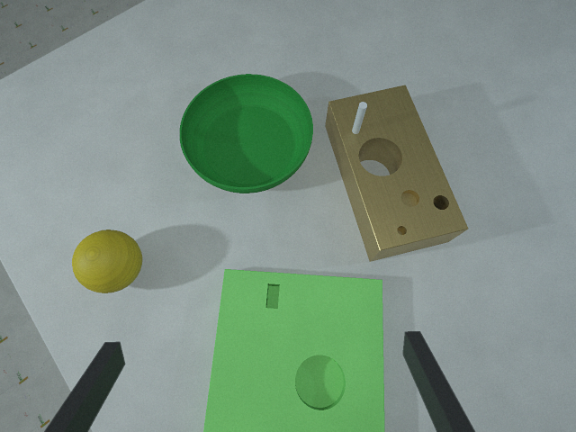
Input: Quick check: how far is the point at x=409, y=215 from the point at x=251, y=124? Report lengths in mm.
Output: 195
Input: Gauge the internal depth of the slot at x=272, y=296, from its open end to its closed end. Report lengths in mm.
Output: 12
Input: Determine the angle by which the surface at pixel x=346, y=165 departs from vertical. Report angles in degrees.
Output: 1
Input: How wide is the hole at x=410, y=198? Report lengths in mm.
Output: 16
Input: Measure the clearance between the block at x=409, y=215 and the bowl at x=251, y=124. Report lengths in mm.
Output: 19
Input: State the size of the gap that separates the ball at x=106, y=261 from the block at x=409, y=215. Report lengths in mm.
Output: 206
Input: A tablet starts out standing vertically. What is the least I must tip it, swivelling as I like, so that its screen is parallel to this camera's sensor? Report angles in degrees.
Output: 70
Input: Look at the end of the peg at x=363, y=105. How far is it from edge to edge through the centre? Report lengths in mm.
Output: 7
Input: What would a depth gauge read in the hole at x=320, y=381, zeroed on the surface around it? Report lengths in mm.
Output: 13
